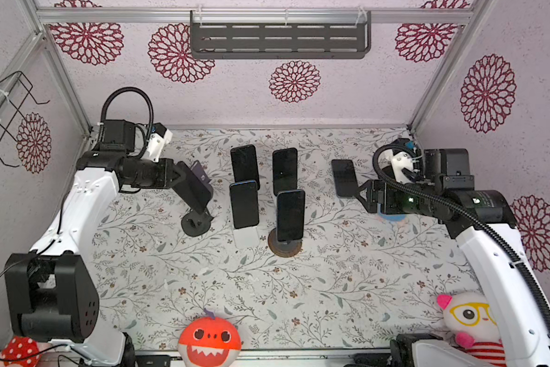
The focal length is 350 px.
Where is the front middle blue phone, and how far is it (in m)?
(244, 195), 0.880 m
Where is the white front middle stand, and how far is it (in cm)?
(247, 238), 95.8 cm
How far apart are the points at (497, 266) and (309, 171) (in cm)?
68.6
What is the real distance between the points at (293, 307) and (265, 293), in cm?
7.4
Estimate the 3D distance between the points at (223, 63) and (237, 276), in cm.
63.8
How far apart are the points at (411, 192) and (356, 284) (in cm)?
36.1
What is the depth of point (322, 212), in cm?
102.1
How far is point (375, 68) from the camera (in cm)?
111.0
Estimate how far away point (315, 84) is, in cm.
116.4
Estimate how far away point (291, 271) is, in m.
0.91
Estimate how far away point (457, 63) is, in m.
1.05
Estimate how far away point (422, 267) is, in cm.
91.4
